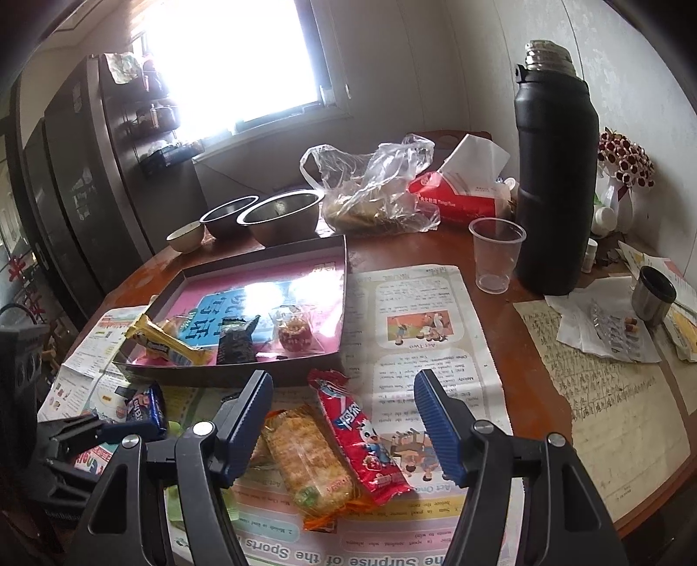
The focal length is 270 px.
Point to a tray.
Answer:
(340, 279)

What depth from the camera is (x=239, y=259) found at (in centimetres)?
40.7

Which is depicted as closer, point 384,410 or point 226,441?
point 226,441

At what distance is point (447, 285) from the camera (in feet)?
1.00

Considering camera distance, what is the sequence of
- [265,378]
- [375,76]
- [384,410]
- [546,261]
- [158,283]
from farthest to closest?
[375,76] > [158,283] > [546,261] > [384,410] > [265,378]

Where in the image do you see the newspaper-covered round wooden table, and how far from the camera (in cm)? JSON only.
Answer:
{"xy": [545, 392], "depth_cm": 17.2}

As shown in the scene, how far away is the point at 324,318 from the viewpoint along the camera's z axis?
11.23 inches

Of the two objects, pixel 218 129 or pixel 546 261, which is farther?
pixel 218 129

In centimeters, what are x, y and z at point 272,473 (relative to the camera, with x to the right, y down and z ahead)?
(-5.5, 12.9, 16.9)

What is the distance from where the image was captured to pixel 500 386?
0.607 ft

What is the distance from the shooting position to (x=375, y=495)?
0.13m

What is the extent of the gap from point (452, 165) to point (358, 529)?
495 millimetres

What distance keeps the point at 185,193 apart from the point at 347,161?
1172mm

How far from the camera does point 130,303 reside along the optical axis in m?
0.46

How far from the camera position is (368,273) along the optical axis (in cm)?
36.0

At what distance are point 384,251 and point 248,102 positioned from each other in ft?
4.63

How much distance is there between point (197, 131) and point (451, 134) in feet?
4.40

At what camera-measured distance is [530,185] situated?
21.8cm

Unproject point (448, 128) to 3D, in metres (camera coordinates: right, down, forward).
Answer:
(0.549, -0.939, 1.119)
